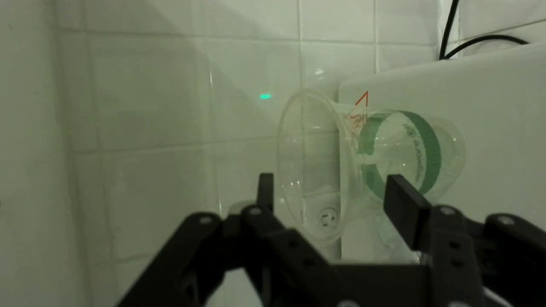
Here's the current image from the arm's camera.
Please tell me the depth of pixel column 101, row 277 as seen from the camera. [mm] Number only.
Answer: 309
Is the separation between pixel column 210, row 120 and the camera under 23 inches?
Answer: Yes
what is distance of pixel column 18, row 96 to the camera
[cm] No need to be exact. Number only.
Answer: 21
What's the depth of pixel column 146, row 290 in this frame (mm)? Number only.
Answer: 83
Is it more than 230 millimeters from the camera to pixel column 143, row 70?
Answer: Yes
